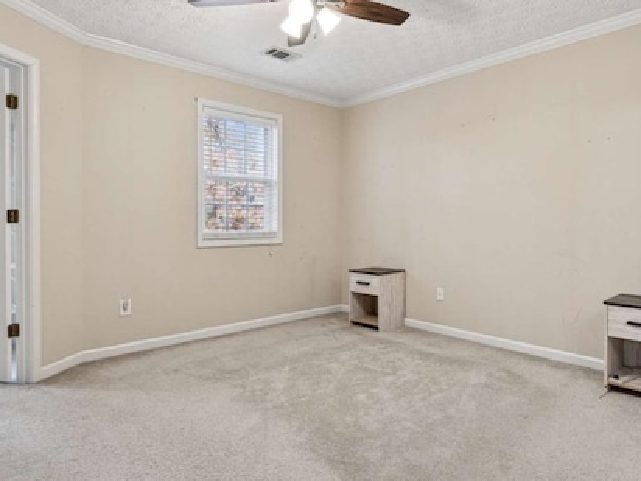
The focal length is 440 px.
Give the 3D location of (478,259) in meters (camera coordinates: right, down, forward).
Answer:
(1.45, 0.17, 4.01)

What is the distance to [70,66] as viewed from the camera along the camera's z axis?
3389 mm

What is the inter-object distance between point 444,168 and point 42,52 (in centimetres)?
342

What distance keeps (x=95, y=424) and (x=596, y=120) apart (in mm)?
3864

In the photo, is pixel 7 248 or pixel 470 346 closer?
pixel 7 248

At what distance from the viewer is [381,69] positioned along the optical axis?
13.6 ft

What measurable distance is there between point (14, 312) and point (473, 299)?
144 inches

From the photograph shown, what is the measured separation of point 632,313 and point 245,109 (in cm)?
370

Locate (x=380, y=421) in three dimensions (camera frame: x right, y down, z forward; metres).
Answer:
(0.34, 1.01, 2.50)

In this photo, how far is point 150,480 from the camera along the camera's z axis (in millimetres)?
1969

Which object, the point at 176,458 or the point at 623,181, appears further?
the point at 623,181

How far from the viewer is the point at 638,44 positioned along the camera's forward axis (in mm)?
2995

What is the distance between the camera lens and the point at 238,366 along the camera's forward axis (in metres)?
3.44

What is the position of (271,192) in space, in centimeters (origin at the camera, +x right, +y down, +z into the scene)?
(-53, -53, 482)

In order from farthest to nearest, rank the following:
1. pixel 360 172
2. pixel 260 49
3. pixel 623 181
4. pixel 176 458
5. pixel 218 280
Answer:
pixel 360 172
pixel 218 280
pixel 260 49
pixel 623 181
pixel 176 458

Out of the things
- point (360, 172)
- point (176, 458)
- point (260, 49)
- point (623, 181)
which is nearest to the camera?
point (176, 458)

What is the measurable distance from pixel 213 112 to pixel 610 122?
3376mm

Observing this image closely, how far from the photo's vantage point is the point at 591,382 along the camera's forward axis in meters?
3.00

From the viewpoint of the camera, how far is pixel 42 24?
3125mm

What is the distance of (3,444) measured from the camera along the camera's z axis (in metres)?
2.30

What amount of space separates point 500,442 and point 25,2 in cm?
391

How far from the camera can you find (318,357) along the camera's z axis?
144 inches

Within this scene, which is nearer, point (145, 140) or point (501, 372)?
point (501, 372)
